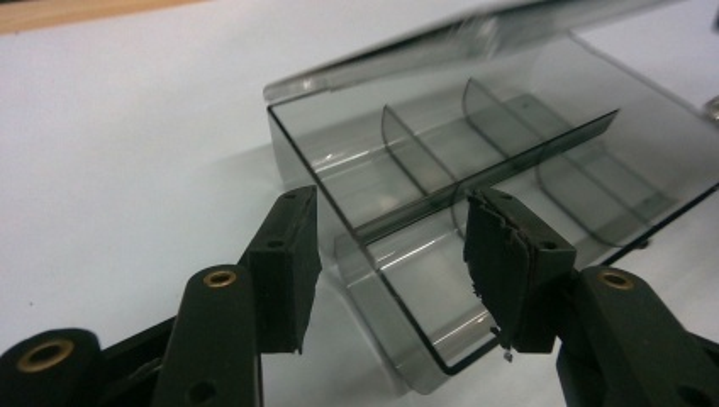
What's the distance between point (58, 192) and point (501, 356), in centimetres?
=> 21.1cm.
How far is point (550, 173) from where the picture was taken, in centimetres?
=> 20.3cm.
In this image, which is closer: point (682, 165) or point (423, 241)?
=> Point (423, 241).
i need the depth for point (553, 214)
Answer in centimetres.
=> 18.6cm.
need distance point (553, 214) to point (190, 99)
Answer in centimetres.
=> 21.5cm.
